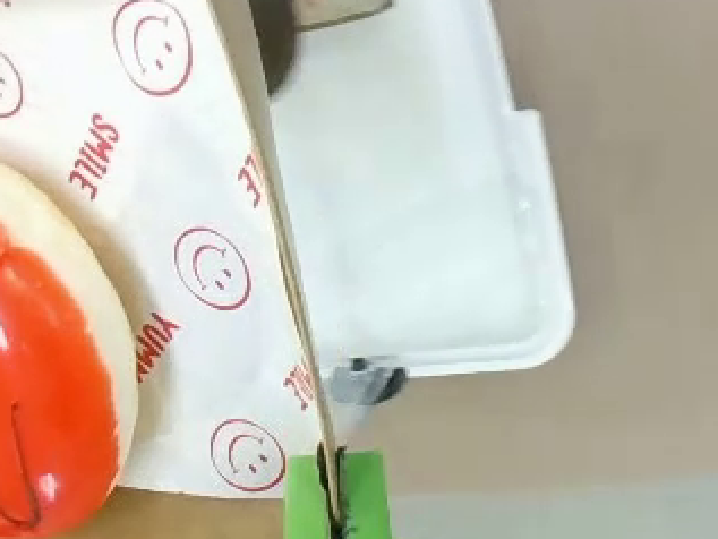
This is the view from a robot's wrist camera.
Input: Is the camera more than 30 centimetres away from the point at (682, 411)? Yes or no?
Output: Yes.
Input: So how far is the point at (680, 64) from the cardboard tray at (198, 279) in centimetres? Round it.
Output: About 42 centimetres.
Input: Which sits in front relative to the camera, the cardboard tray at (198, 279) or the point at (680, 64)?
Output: The cardboard tray at (198, 279).
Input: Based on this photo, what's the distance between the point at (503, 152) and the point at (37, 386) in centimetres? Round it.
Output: About 44 centimetres.
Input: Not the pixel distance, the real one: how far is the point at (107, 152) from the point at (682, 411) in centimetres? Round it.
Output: About 53 centimetres.
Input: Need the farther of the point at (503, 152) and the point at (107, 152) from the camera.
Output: The point at (503, 152).
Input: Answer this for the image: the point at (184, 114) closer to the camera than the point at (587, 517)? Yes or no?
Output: Yes.
